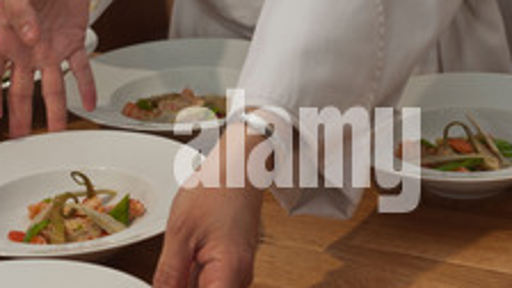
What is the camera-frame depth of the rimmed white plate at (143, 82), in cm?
190.8
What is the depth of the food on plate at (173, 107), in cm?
178.4
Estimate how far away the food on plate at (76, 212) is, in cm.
143.7
